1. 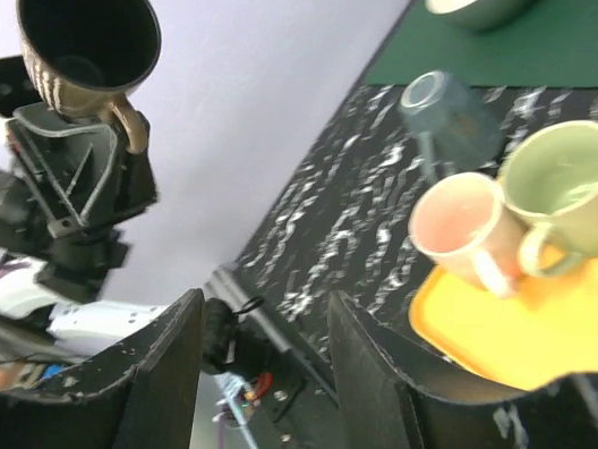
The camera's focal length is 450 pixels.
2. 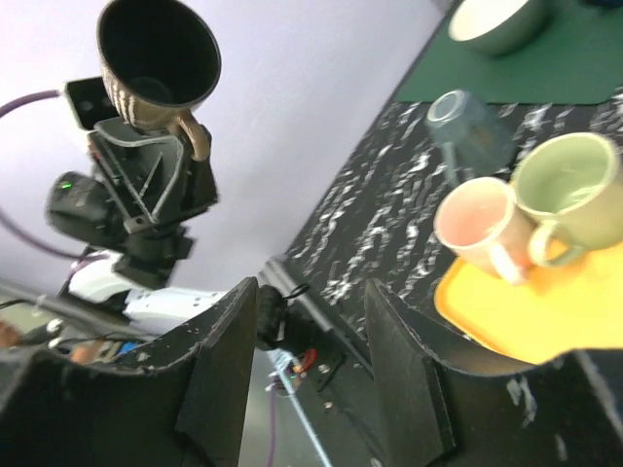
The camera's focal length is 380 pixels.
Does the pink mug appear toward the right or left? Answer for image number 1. right
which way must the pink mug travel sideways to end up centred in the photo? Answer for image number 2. left
